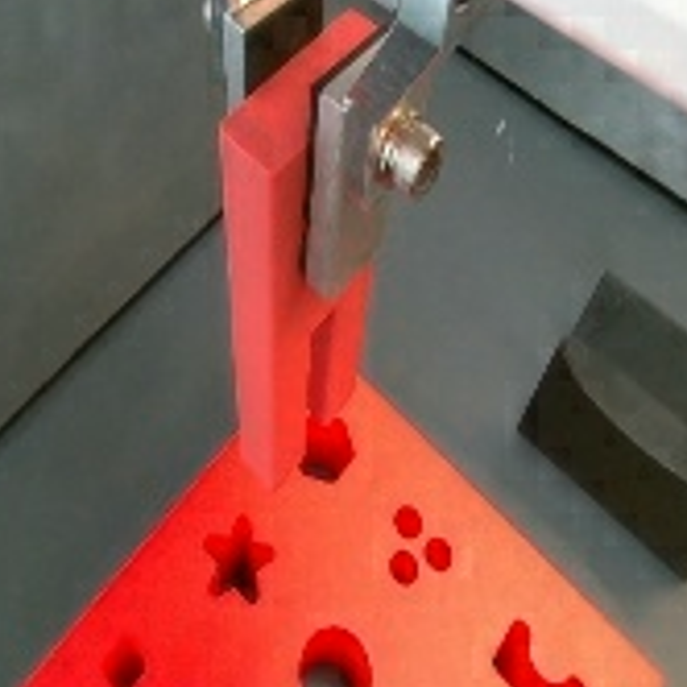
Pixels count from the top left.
I'd like the distance from the camera to pixel (614, 171). Use cm.
Answer:
58.0 centimetres.
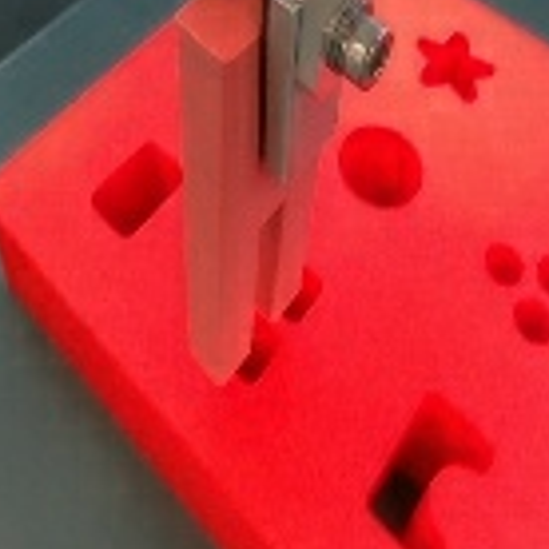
I'd like the distance from the camera to pixel (475, 228). Use cm.
Answer:
25.2 centimetres.
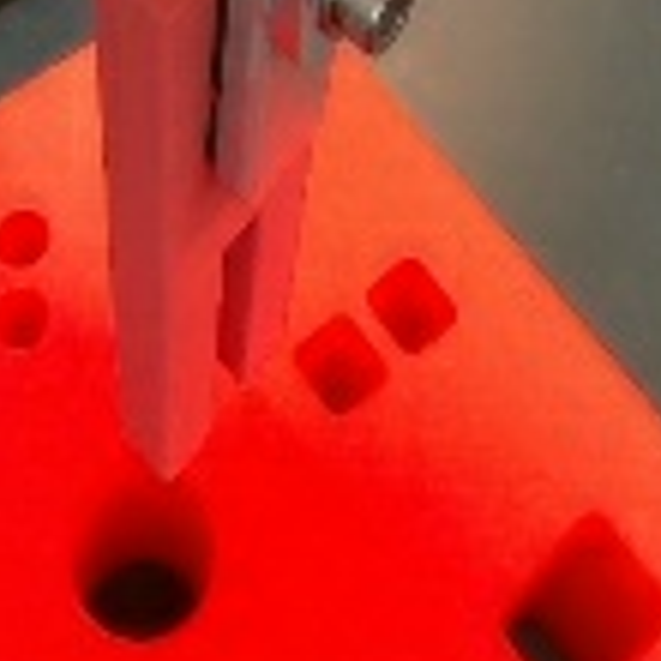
I'd like the distance from the camera to pixel (261, 627). Use cm.
Answer:
21.3 centimetres.
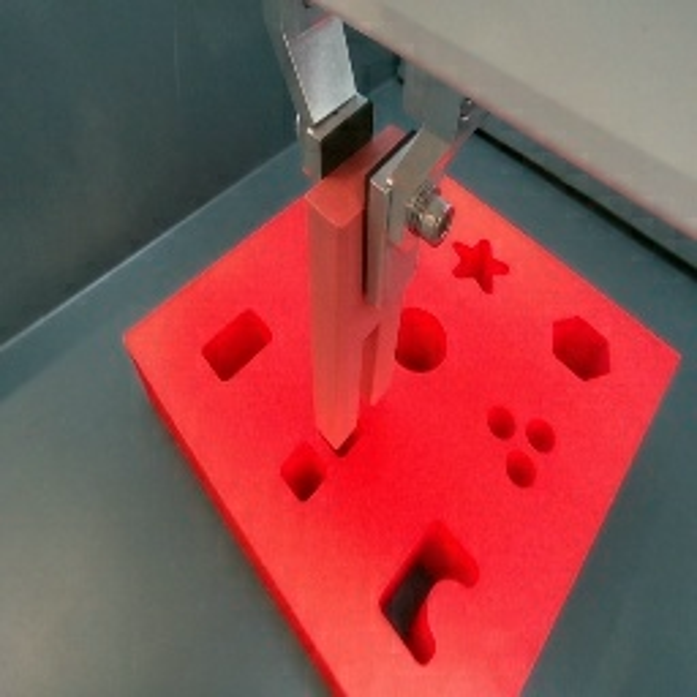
I'd like the distance from the camera to pixel (61, 216). Use cm.
Answer:
29.3 centimetres.
